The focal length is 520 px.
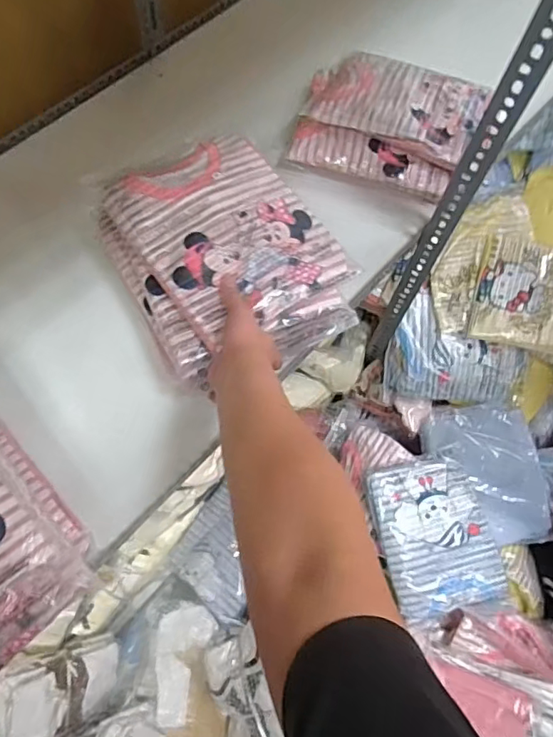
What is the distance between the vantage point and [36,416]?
68.9cm

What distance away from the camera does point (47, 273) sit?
0.756 metres

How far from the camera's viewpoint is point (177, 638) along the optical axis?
3.310 feet

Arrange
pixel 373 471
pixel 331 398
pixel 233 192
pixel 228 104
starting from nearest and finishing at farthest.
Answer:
1. pixel 233 192
2. pixel 228 104
3. pixel 373 471
4. pixel 331 398

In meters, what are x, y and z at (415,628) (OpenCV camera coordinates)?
(0.253, 0.475, 0.945)

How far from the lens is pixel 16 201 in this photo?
75.8 centimetres

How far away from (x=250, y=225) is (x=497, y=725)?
0.870 meters

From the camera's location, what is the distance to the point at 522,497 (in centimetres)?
105.7

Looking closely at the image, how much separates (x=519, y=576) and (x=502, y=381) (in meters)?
0.380

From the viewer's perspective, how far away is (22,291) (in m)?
0.747

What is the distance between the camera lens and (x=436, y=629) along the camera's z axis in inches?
38.05

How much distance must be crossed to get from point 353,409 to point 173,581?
563 mm

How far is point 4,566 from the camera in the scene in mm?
494

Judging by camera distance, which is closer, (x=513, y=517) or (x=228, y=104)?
(x=228, y=104)

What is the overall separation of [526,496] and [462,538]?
188 millimetres

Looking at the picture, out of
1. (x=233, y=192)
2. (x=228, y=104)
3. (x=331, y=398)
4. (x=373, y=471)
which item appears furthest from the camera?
(x=331, y=398)

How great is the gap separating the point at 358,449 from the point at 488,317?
374 millimetres

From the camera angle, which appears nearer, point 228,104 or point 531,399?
point 228,104

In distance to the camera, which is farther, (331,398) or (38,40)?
(331,398)

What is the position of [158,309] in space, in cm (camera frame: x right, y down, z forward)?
(-14.2, -7.1, 62.5)

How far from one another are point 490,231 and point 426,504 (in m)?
0.570

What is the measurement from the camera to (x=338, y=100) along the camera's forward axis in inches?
31.24

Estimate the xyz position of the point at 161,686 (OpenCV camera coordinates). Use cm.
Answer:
(-21.3, 58.9, 95.7)
